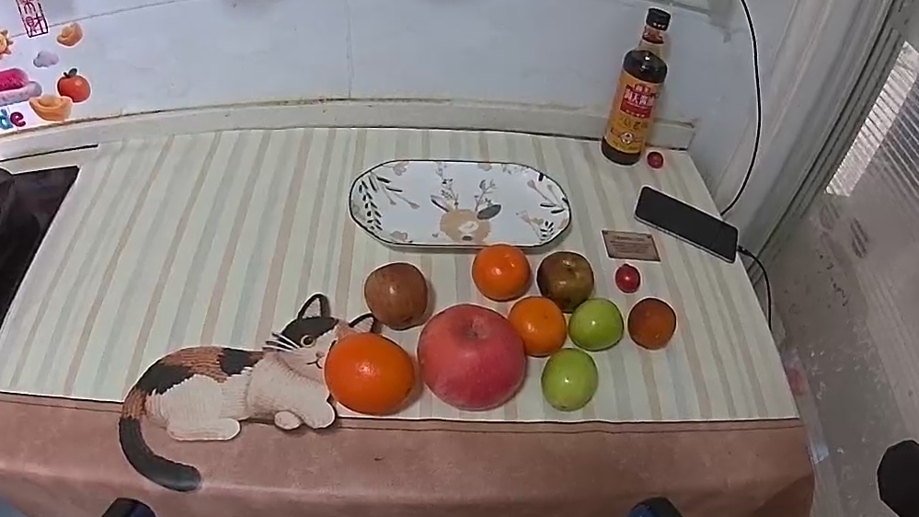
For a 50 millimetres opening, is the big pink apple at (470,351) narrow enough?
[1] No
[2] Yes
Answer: 1
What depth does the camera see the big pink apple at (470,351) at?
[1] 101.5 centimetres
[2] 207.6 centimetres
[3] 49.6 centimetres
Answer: 3
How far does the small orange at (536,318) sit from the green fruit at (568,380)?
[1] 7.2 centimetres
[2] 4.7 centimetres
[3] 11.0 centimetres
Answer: 1
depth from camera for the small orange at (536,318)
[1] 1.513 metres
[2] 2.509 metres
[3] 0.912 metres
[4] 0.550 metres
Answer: 4
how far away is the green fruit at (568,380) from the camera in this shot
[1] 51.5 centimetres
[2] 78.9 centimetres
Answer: 1
